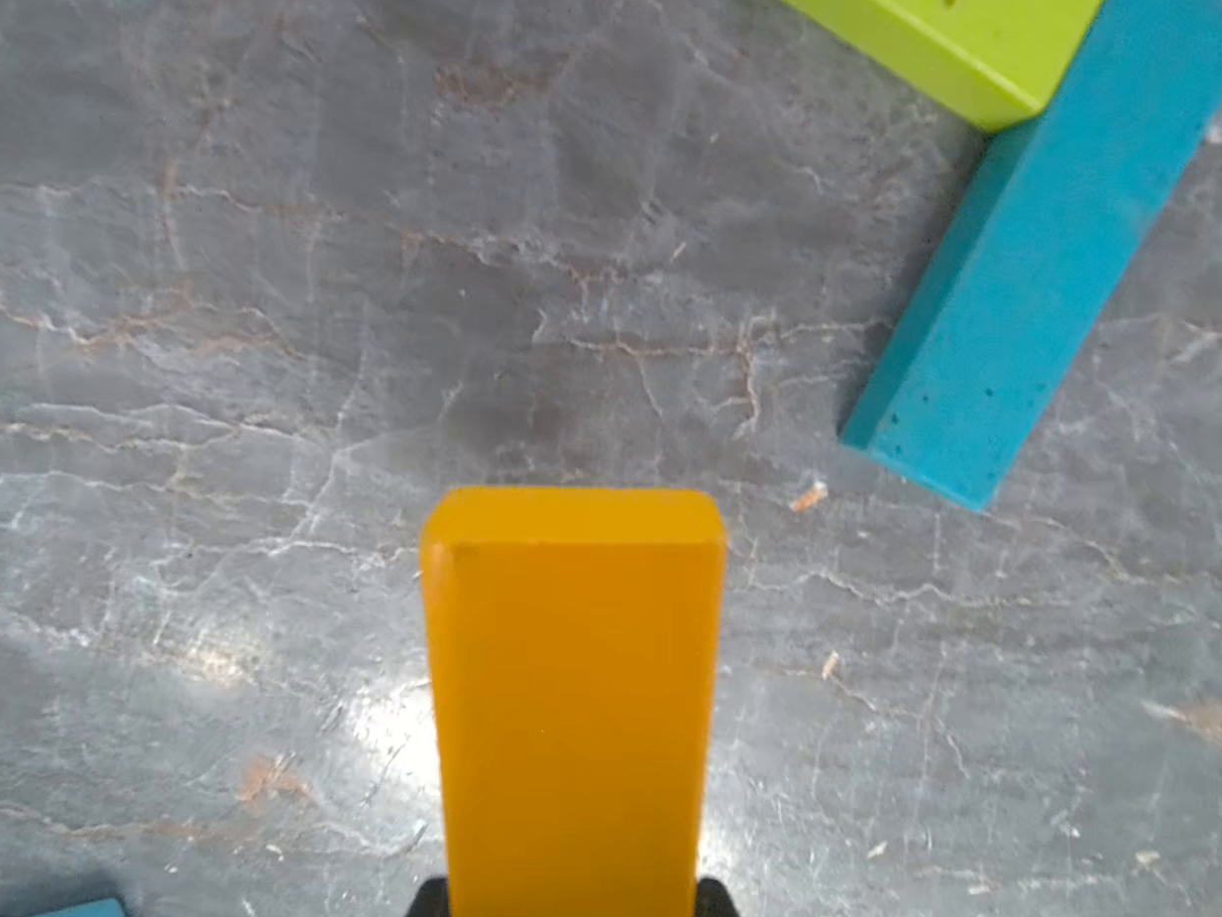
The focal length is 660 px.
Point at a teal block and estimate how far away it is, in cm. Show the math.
Pixel: (1077, 179)
Endpoints: (972, 180), (1124, 270)
Span in the image = sqrt((1124 - 972)^2 + (270 - 180)^2) = 177 px
Actual span: about 3.2 cm
Depth = focal length * actual span / span in the image = 660 * 3.2 / 177 = 11.9 cm
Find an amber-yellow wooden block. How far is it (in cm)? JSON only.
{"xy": [575, 584], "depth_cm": 6.3}
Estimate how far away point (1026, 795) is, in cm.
17.3
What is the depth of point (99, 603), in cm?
14.4
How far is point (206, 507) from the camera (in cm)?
14.0
